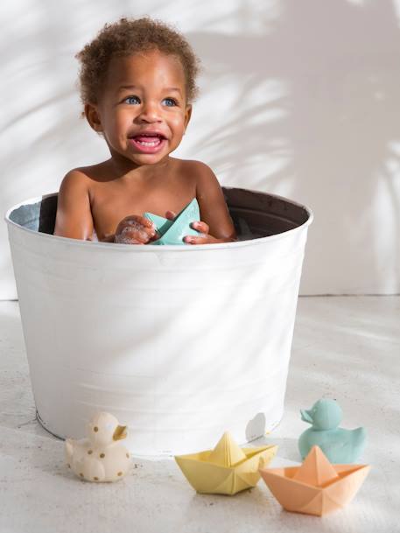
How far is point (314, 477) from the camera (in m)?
1.226
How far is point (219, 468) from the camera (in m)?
1.271
